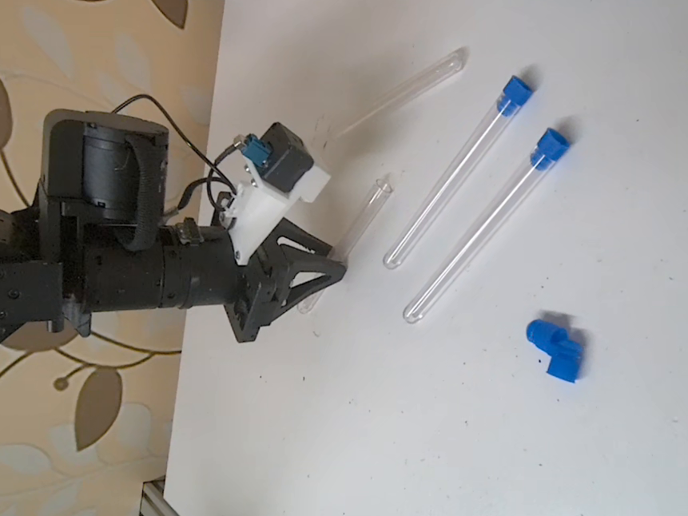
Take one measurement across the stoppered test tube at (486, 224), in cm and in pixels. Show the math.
True span ≈ 16.1 cm
Opposite edges: (406, 321), (561, 135)
Span in pixels = √((561 − 406)² + (321 − 135)²) = 242 px
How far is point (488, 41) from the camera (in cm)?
37.2
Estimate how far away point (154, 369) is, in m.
0.787
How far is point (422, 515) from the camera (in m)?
0.374
